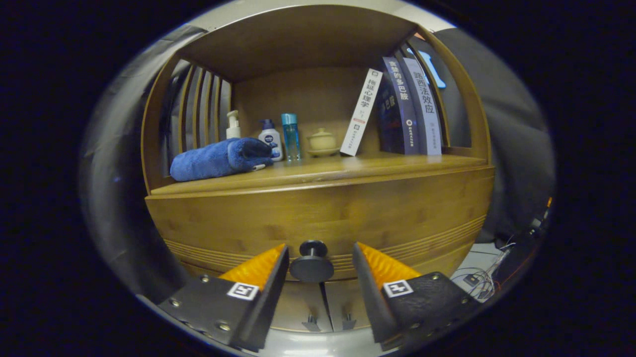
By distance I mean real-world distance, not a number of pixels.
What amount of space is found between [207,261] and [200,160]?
0.558ft

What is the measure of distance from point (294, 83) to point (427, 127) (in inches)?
17.07

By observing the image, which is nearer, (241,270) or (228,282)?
(228,282)

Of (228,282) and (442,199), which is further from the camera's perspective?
(442,199)

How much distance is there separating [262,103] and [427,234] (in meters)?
0.575

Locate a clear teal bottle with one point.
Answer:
(290,136)

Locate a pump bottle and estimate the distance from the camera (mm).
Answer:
(233,125), 381 mm

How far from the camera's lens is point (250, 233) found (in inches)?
5.78

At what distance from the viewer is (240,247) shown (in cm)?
15.1

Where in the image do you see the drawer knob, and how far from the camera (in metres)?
[312, 263], 0.116 metres

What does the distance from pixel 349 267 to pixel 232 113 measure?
476 mm

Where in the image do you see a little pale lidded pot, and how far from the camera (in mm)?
(321, 142), 375 mm

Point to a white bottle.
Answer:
(271, 138)

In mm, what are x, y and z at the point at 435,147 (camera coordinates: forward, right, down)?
(238, 210, -80)

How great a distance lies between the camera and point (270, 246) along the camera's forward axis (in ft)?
0.491

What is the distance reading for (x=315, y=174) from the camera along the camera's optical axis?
148 mm

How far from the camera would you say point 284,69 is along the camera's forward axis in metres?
0.401

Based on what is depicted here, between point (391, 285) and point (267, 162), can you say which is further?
point (267, 162)

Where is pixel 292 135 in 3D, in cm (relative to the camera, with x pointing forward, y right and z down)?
(40.1, -7.4, -14.8)

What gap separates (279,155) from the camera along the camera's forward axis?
43.1cm

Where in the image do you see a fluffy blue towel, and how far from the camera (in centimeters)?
(218,158), 20.0 centimeters

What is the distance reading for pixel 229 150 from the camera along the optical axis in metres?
0.203

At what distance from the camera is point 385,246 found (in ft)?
0.492
